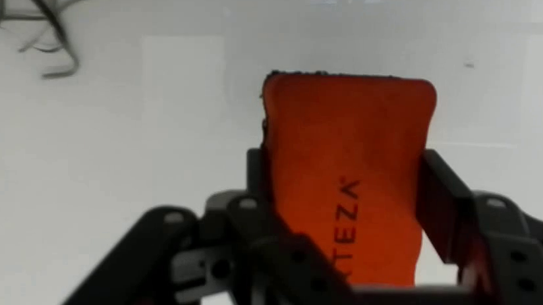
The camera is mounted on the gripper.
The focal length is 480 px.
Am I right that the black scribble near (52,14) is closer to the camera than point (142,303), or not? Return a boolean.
False
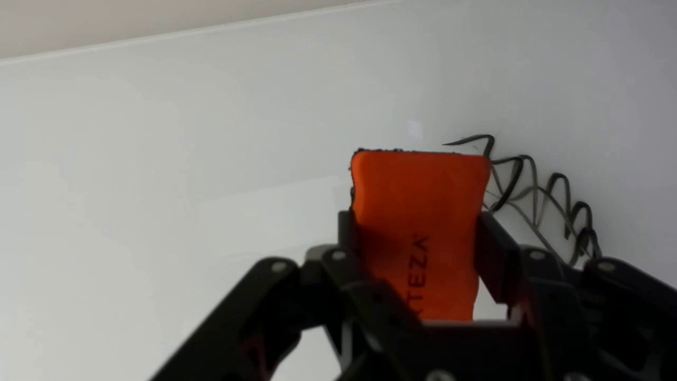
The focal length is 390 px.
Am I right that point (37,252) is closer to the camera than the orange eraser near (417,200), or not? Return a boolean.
False
